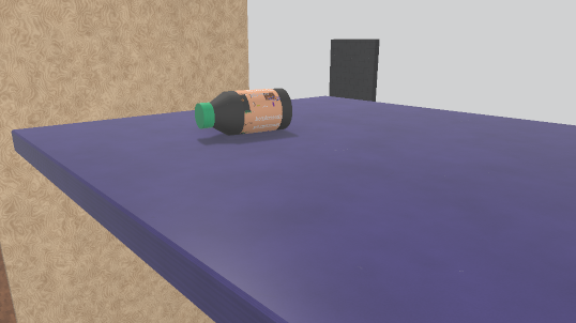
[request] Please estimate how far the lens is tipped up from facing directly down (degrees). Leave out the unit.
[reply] 75
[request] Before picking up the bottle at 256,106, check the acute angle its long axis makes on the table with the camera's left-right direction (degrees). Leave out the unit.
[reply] 33
